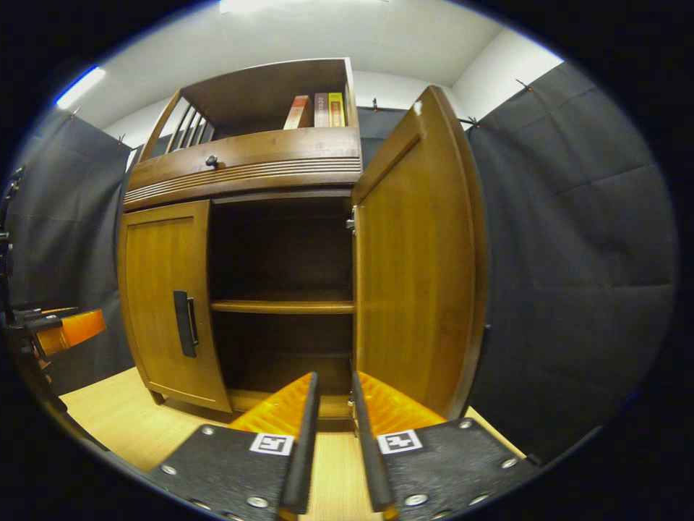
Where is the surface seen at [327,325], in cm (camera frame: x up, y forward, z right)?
(-25.7, 76.9, -6.4)

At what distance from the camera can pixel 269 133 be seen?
39.7 centimetres

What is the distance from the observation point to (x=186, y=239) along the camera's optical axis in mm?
380

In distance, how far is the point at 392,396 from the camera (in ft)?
0.34

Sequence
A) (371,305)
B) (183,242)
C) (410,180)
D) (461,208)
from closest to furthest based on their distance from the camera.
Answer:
(461,208) → (410,180) → (371,305) → (183,242)

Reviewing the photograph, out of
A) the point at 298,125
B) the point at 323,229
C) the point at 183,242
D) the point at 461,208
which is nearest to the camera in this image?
the point at 461,208

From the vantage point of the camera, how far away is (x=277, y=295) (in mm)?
511

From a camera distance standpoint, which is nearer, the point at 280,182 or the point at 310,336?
the point at 280,182

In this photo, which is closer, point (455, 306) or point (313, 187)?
point (455, 306)

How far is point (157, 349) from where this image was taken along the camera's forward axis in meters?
0.37

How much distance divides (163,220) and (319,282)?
0.51m

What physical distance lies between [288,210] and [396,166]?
1.291 feet

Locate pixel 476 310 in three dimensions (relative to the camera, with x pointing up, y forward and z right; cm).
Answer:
(-2.7, 10.0, 6.5)

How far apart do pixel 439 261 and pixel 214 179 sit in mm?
448

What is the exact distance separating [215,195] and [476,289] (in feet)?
1.52

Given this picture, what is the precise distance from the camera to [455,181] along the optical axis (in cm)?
10.9

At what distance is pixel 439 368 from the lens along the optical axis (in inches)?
4.81

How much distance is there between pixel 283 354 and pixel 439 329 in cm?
75.4

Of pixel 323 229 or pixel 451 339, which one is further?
pixel 323 229

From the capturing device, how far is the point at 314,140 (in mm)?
400

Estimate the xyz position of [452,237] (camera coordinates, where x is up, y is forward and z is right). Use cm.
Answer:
(1.4, 11.9, 5.9)

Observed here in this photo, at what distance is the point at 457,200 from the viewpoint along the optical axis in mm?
111

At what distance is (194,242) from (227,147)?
0.779 feet
